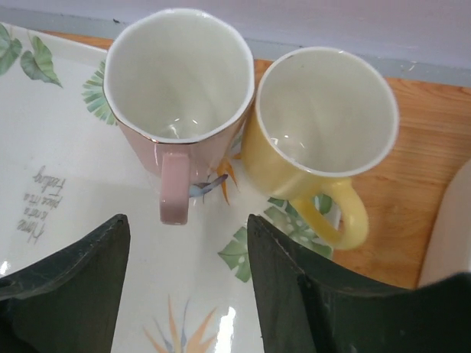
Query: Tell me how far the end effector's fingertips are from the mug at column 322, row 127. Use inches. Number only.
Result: 6.1
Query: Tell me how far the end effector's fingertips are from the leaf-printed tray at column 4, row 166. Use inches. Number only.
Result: 8.1
